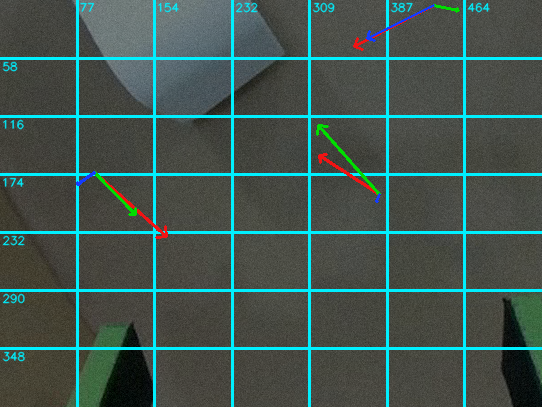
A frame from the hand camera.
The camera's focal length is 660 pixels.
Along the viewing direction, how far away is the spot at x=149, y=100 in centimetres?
20.3 centimeters.
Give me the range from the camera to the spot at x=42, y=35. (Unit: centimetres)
27.8 centimeters.
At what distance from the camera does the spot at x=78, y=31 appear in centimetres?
27.3 centimeters.
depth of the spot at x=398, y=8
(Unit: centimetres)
24.3 centimeters.
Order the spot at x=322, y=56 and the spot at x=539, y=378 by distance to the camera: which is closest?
The spot at x=539, y=378.
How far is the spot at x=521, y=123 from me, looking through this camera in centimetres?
23.3 centimeters.
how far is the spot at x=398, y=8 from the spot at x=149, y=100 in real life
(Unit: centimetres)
10.6 centimeters.
